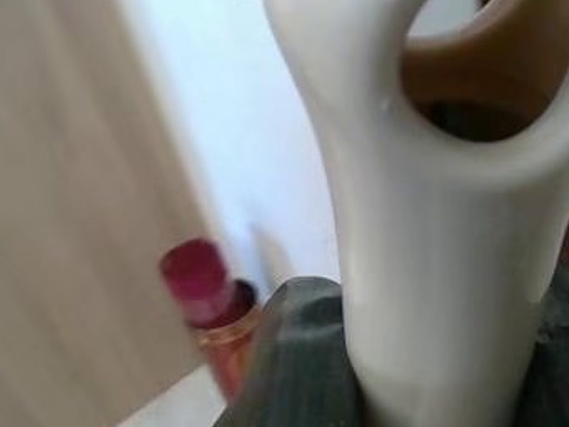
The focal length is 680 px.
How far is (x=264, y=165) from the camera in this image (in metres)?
0.828

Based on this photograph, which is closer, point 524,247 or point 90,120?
point 524,247

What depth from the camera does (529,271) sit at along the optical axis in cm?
6.2

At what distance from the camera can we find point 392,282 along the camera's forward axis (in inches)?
2.49

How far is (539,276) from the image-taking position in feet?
0.207

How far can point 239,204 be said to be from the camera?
95.0 cm

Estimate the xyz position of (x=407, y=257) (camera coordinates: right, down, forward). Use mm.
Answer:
(11, 4, 61)

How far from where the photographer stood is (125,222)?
101.6 cm

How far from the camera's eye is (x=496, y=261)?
6.0cm

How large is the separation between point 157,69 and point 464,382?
0.909m

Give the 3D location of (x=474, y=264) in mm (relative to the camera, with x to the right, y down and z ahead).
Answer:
(17, 5, 60)

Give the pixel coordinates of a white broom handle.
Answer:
(476, 124)

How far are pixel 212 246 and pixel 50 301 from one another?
253mm

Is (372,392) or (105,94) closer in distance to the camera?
(372,392)

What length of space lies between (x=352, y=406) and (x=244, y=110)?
747 mm

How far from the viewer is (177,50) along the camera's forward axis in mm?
862

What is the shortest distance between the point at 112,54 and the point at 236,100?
0.220 m

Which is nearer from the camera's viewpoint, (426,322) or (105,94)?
(426,322)
